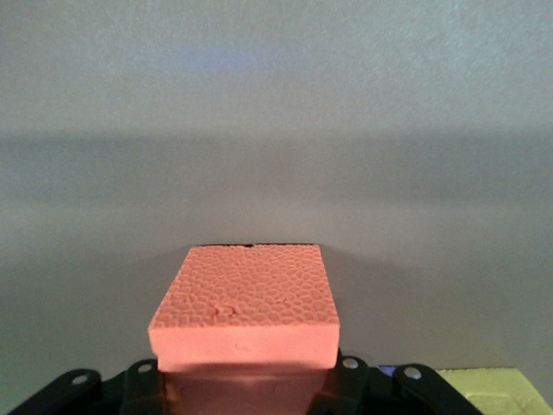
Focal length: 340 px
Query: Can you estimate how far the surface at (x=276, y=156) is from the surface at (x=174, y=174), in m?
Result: About 0.046 m apart.
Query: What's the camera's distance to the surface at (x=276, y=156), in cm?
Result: That's 14.7 cm.
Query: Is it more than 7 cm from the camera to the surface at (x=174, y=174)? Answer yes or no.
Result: Yes
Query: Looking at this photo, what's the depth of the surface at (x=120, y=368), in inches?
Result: Around 7.4 in.
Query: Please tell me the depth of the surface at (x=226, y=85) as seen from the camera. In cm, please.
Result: Roughly 13.7 cm from the viewpoint.
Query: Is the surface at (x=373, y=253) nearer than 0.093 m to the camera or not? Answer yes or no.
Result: No
